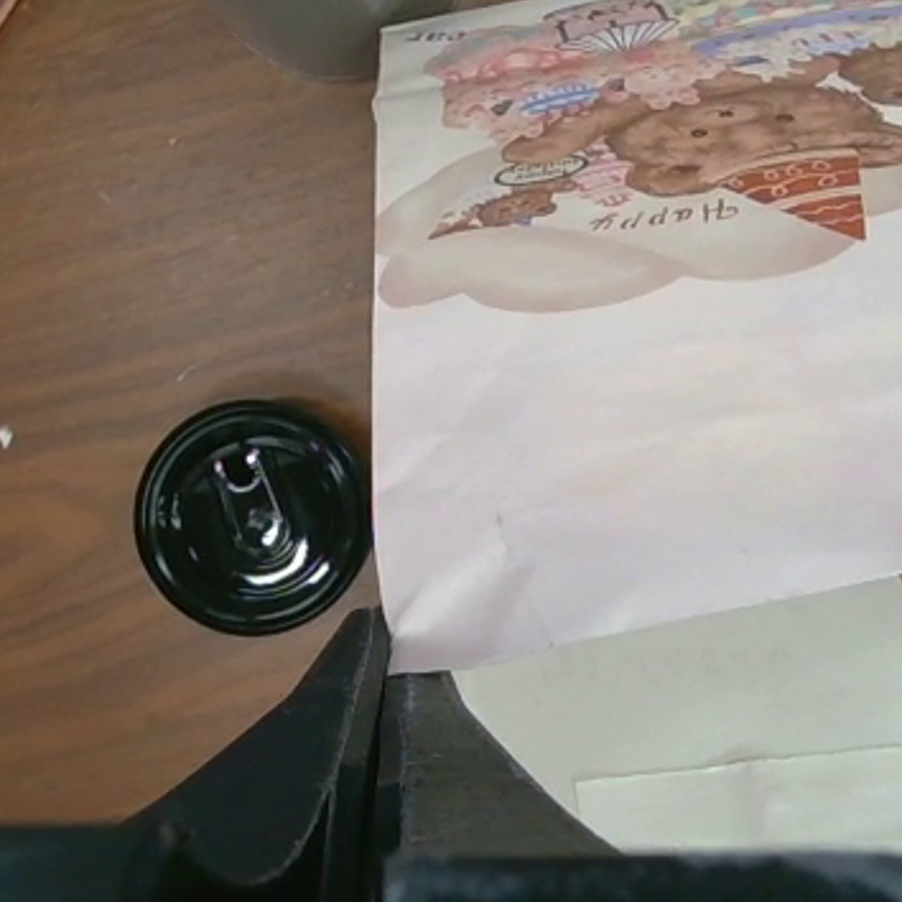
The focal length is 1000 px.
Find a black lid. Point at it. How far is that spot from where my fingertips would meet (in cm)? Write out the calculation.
Where the fingertips would meet: at (392, 631), depth ≈ 14.8 cm
Black lid: at (253, 498), depth ≈ 39.2 cm
Ahead = object depth − fingertip depth = 39.2 − 14.8 = 24.4 cm
Right of the fingertips ≈ -6.8 cm
Down from the fingertips ≈ -1.2 cm
Distance = √(ahead² + right² + down²) = √(24.4² + (-6.8)² + (-1.2)²) = 25.4 cm
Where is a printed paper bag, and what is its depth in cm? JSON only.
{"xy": [814, 273], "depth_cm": 16.4}
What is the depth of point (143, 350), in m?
0.41
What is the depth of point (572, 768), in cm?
41.3
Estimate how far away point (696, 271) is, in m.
0.17
